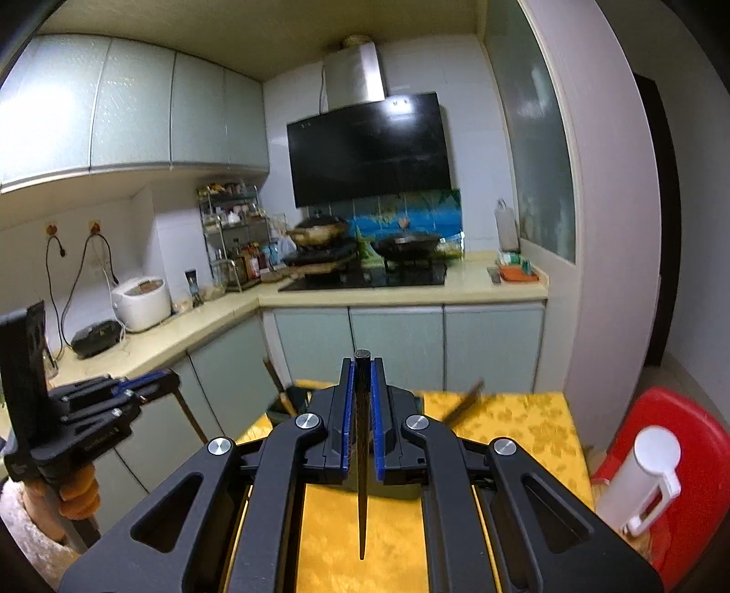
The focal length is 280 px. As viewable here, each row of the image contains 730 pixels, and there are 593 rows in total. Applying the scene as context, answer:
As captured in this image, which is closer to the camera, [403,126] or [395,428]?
[395,428]

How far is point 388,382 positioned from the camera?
1150mm

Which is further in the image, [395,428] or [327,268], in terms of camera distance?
[327,268]

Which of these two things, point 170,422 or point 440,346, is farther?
point 440,346

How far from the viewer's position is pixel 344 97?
1232 mm

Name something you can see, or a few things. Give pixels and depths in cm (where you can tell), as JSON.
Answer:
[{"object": "rice cooker", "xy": [142, 301], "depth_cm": 88.9}, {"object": "black chopstick", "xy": [362, 478]}, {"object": "red stool", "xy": [688, 414]}, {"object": "holder", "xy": [297, 401]}, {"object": "white jug", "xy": [638, 483]}]

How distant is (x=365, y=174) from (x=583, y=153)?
3.440 feet

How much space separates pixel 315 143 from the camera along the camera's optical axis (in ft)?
4.369

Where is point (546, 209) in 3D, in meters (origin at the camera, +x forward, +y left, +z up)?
(0.809, -0.655, 0.321)

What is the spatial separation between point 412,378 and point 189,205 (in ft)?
4.540

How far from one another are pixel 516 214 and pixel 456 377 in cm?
87.7

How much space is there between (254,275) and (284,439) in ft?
5.093

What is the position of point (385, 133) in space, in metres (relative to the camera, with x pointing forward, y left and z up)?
(1.219, -0.115, 0.821)

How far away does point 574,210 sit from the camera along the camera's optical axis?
0.560m

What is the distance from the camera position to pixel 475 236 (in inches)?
54.24

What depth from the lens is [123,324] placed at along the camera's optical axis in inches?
33.88

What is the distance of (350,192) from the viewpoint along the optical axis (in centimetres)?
137.5

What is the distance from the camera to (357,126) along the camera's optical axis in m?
1.242
